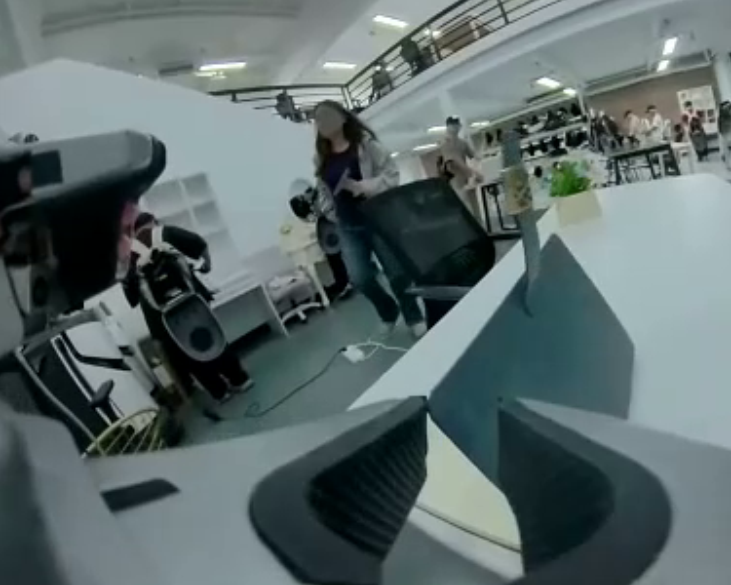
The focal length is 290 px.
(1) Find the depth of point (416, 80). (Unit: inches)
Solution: 169.8
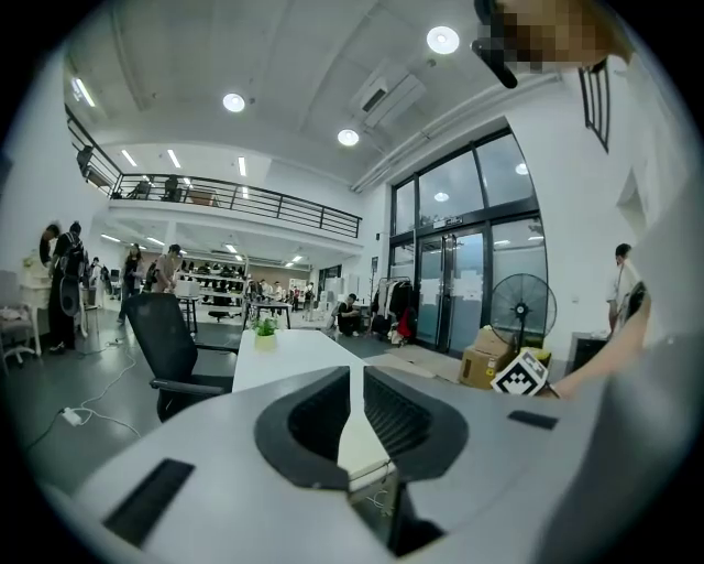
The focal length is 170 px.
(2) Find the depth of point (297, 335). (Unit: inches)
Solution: 47.2
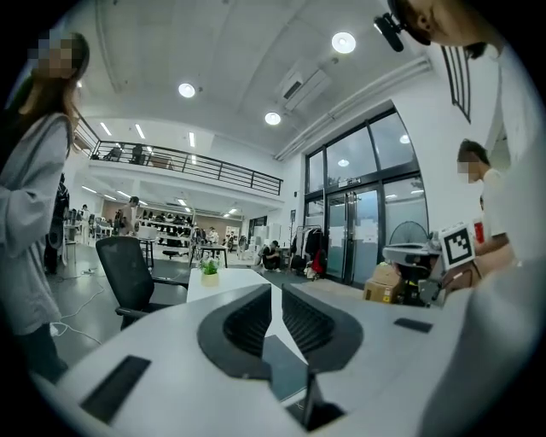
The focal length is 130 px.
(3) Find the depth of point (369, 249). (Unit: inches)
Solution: 98.7
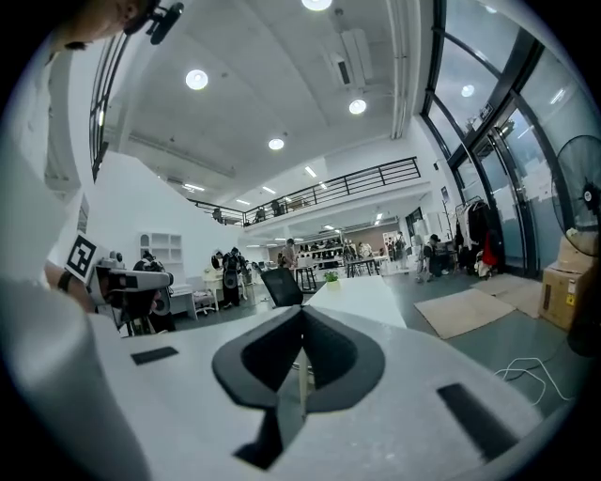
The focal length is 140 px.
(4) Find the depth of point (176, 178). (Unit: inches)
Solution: 231.6
